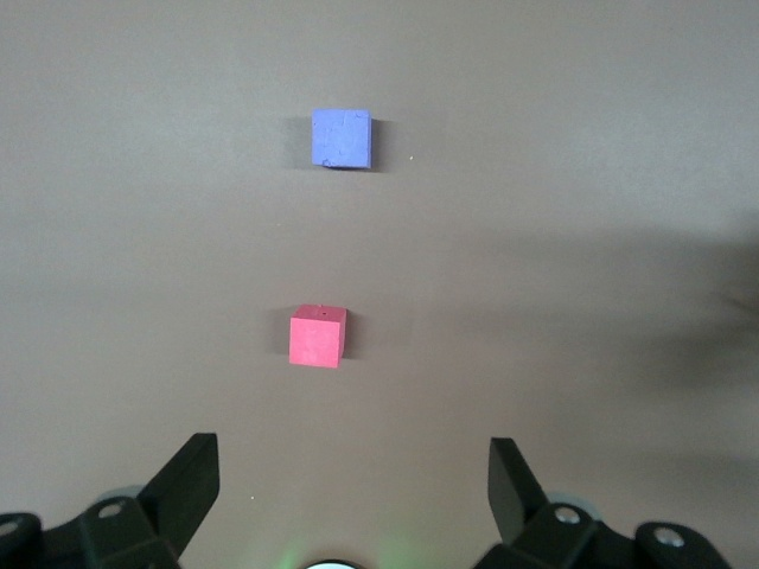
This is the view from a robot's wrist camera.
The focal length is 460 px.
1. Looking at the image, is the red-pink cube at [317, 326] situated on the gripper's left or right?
Left.
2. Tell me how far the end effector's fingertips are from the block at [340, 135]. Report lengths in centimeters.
40.7 cm.
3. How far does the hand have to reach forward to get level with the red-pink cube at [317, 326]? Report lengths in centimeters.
38.8 cm.
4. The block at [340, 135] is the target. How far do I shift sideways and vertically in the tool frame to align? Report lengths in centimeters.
3.6 cm left; 19.9 cm up.
